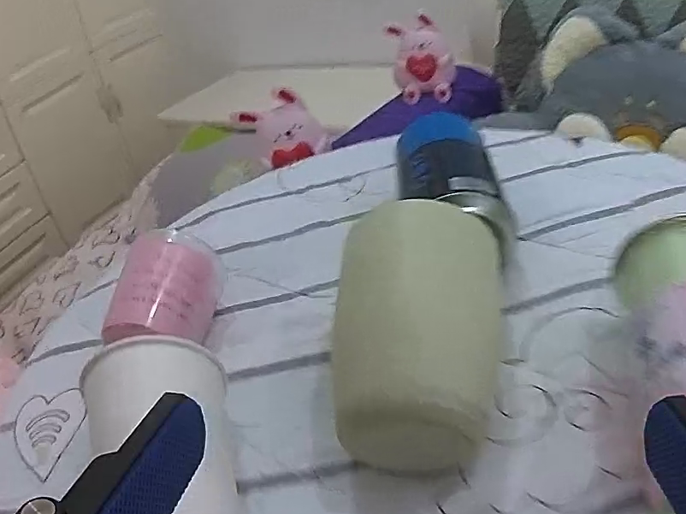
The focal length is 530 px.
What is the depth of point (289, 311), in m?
0.307
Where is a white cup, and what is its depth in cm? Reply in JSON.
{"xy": [124, 381], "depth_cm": 18.5}
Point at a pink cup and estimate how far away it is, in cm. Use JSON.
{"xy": [167, 292], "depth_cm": 26.3}
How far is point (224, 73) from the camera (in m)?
1.843
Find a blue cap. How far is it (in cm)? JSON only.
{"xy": [438, 126], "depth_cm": 34.0}
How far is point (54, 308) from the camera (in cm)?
108.4
